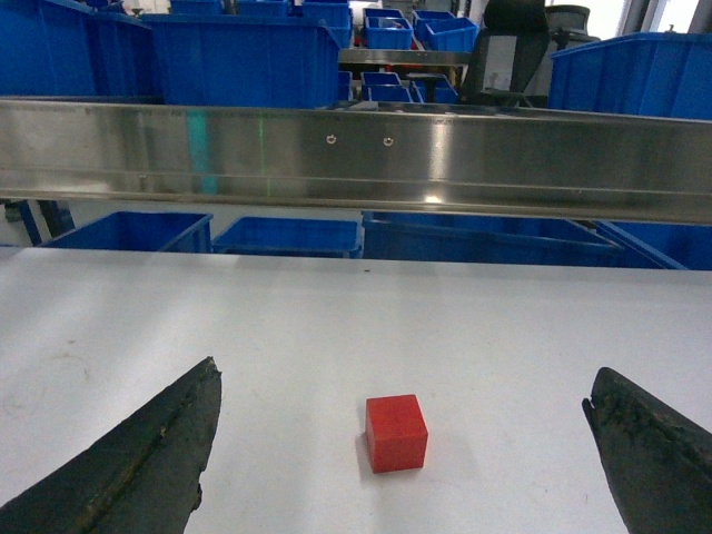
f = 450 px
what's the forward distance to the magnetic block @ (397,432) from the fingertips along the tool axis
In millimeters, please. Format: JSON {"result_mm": 121}
